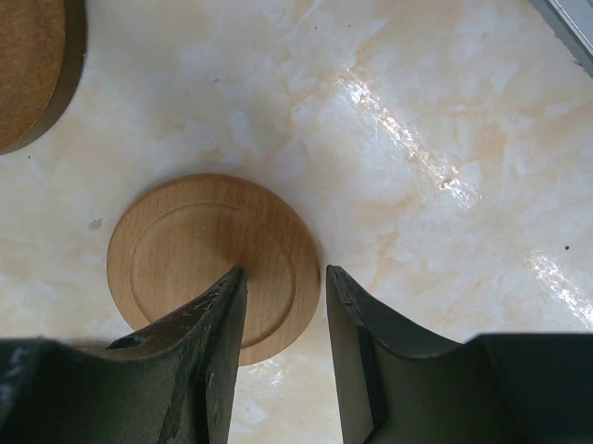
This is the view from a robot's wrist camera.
Q: Find the depth of the spot at (220, 374). Reply in plain English.
A: I'd estimate 3.7 inches.
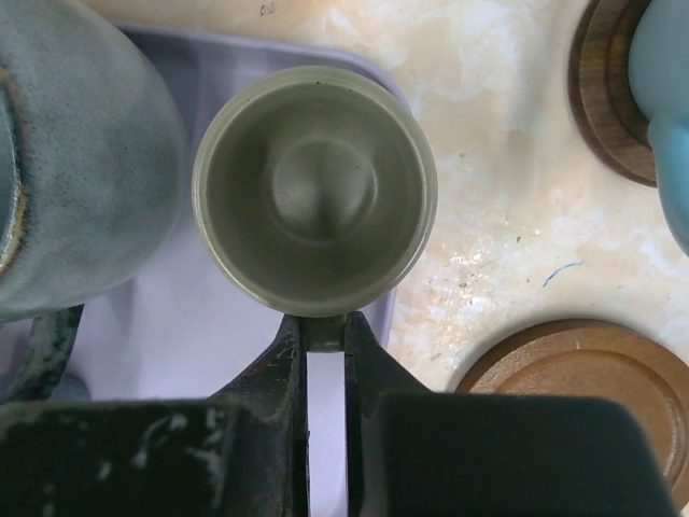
Q: Find the depth of the spot at (426, 277). Reply in plain English.
A: I'd estimate 6.9 inches.
